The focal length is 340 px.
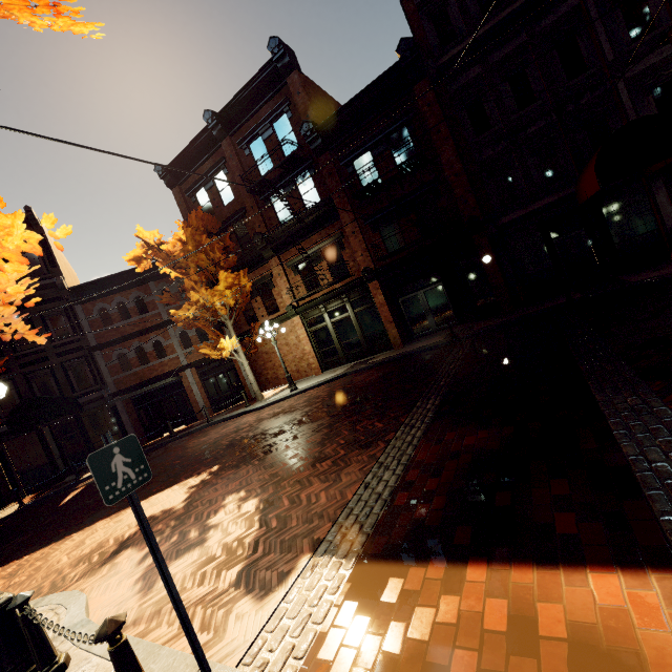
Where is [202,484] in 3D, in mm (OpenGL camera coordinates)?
(-3209, -3562, -8055)

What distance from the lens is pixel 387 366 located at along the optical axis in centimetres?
1355

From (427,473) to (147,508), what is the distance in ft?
22.9

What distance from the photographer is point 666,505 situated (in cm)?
268

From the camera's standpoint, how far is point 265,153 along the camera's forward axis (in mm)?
17922

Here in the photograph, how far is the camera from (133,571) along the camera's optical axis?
511 cm

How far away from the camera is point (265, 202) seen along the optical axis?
18.4 meters

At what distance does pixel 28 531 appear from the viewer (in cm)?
1034

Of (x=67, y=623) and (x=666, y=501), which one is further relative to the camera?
(x=67, y=623)

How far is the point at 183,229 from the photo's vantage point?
15.2 m

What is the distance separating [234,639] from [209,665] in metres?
0.36

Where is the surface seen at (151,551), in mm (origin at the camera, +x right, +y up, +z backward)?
(-1368, -1602, -2494)

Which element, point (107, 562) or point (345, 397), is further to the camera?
point (345, 397)

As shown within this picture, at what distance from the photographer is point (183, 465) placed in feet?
35.7

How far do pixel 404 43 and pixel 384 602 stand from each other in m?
16.9

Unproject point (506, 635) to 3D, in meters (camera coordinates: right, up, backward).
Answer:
(1.12, -1.97, -2.21)

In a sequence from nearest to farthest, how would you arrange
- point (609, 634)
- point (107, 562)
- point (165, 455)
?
point (609, 634)
point (107, 562)
point (165, 455)

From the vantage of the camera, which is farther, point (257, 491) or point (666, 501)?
point (257, 491)

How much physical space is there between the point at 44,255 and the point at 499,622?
24758 mm

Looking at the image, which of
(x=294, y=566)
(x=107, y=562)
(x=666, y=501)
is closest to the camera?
(x=666, y=501)

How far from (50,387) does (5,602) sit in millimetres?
18979

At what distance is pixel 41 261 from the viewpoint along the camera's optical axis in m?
18.8

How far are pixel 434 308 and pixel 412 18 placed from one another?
12.0 m
